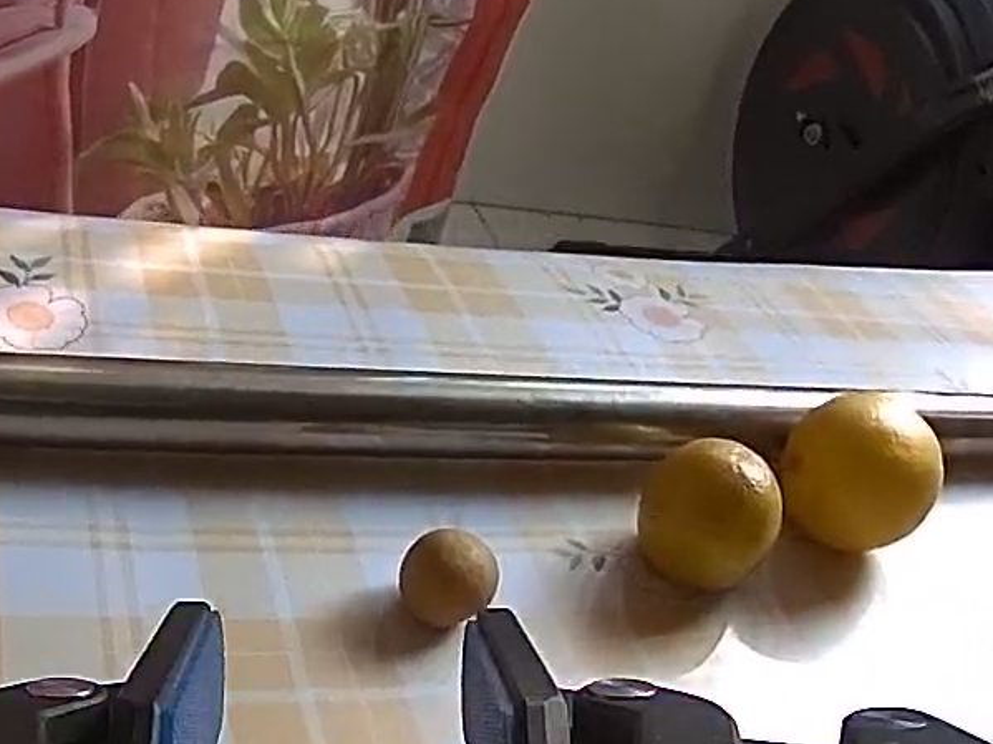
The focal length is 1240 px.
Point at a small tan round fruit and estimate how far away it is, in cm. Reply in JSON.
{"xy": [445, 577], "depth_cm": 33.5}
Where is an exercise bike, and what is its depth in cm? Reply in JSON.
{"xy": [915, 105], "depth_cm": 122.8}
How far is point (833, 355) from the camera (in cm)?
53.8
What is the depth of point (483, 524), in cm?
38.4
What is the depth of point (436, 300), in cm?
49.7
